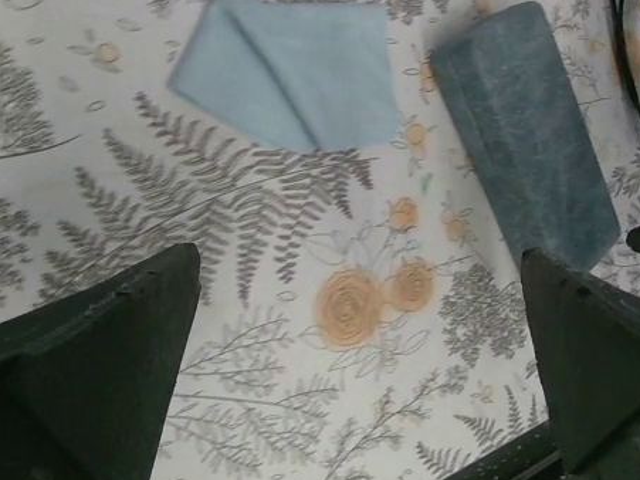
the light blue cloth at 297,75 lateral displacement: left 3.0 cm
fingertips to the light blue cloth at 297,75 along approach axis: 12.4 cm
